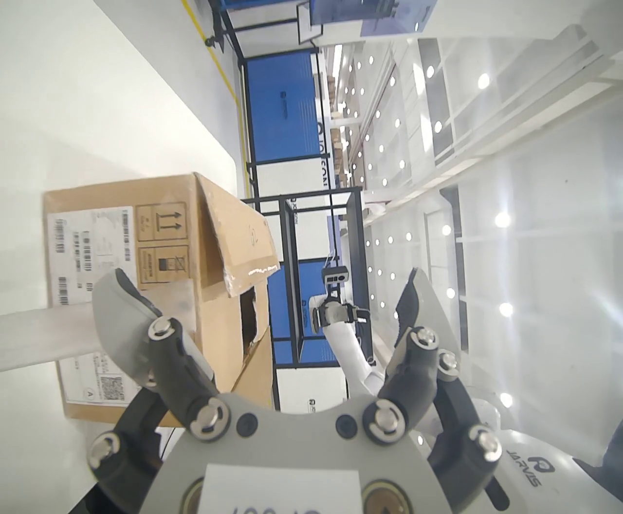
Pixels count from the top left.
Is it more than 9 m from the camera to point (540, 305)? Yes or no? No.
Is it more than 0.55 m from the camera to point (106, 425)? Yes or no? No.
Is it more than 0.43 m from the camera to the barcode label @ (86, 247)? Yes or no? No.
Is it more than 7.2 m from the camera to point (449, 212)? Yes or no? No.
